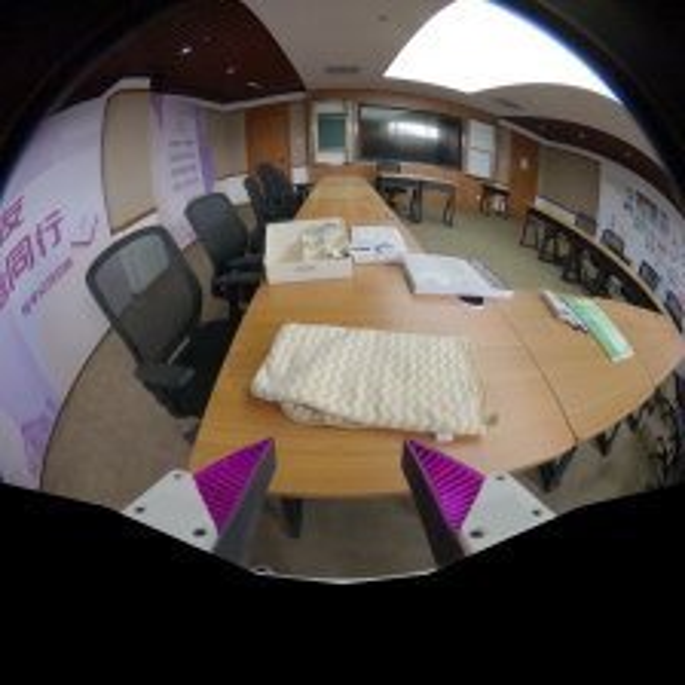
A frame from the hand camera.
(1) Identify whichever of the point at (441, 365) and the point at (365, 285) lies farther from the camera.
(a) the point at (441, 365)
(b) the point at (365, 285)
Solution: (b)
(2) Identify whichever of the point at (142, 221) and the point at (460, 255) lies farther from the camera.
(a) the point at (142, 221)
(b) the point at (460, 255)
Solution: (b)
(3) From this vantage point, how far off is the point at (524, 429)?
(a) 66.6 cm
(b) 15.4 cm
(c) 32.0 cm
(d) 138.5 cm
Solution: (c)
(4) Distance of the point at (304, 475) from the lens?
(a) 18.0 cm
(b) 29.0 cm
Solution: (b)
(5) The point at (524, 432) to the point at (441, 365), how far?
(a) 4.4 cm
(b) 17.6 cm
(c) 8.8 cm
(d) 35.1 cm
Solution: (b)
